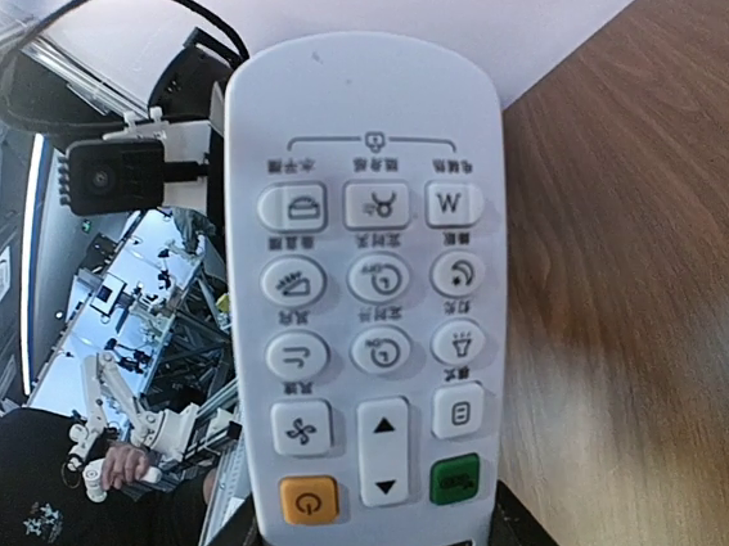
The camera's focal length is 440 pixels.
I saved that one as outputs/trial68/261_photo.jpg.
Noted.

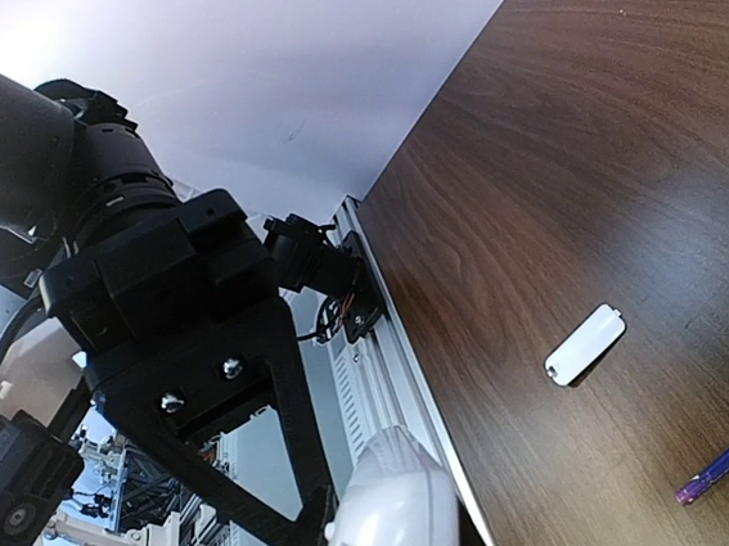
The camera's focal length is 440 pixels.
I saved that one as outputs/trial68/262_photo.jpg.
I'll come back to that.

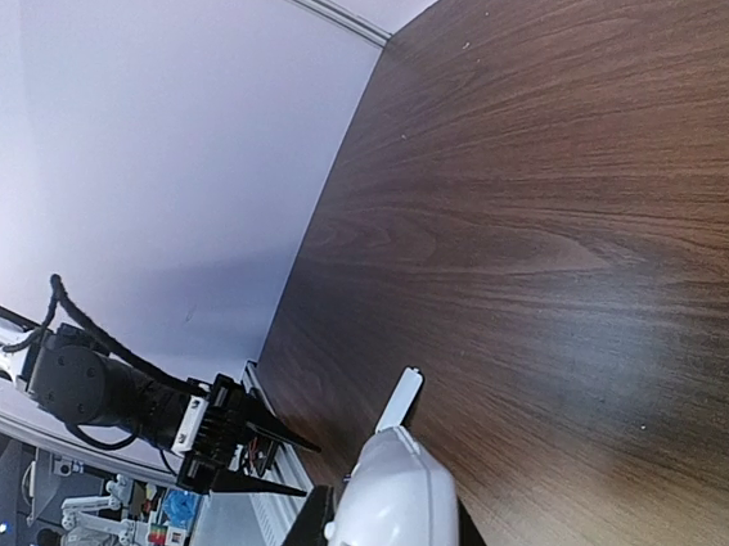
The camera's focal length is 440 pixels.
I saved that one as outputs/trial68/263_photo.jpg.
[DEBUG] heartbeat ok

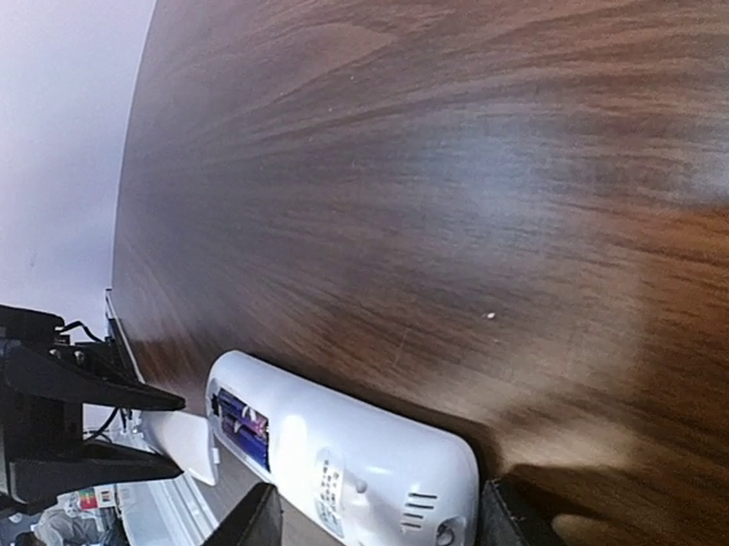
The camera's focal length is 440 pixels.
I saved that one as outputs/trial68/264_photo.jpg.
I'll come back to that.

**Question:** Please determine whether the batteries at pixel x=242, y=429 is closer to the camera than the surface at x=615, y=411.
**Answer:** Nope

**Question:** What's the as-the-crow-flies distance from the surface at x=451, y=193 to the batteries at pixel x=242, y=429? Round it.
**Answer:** Approximately 0.11 m

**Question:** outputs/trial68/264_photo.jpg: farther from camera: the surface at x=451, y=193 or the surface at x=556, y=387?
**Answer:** The surface at x=451, y=193

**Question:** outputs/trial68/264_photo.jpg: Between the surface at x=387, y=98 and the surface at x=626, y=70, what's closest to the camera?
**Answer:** The surface at x=626, y=70

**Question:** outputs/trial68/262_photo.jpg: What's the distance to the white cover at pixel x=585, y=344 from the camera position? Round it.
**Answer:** Approximately 0.26 m

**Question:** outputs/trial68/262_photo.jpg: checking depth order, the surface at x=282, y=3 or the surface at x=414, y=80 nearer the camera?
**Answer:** The surface at x=282, y=3

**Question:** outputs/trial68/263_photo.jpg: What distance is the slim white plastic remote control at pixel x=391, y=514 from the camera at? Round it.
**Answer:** Approximately 0.06 m

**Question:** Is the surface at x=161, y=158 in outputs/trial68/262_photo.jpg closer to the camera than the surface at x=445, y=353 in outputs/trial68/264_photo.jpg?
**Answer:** Nope

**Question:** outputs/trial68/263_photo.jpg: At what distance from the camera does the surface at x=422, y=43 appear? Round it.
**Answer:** Approximately 0.61 m

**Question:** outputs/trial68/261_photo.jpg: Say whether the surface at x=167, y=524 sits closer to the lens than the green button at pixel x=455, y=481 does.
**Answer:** Nope

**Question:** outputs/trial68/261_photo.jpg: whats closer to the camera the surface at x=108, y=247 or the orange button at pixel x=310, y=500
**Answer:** The orange button at pixel x=310, y=500

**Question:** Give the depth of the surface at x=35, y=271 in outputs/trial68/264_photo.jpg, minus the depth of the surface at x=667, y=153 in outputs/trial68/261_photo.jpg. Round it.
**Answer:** 0.31 m

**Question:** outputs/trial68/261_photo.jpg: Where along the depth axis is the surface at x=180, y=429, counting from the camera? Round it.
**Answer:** Approximately 0.91 m

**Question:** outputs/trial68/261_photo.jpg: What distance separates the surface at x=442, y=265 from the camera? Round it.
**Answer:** Approximately 0.07 m

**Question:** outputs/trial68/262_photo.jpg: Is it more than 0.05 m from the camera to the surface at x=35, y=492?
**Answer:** Yep

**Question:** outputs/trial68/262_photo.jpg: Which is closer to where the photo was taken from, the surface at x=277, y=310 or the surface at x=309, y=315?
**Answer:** The surface at x=277, y=310

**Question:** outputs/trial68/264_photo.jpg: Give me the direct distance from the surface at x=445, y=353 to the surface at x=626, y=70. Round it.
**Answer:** Approximately 0.08 m

